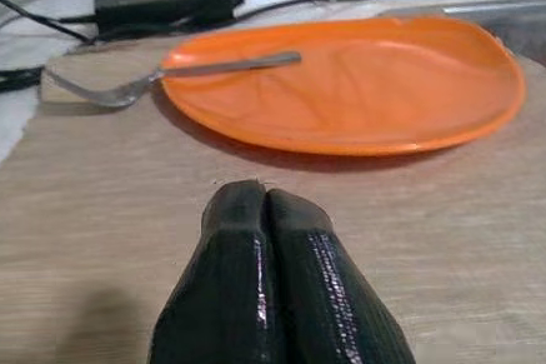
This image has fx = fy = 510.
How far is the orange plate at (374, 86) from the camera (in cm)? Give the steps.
True size ≈ 21.6 cm
Edge pixels: (166, 91), (524, 83)
Size in pixels = √((524 − 166)² + (91 − 83)²) = 358 px
Depth = focal length × true size / size in pixels = 510 × 21.6 / 358 = 30.8 cm
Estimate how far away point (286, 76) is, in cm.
35.2
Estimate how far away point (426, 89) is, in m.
0.316
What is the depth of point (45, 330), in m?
0.173
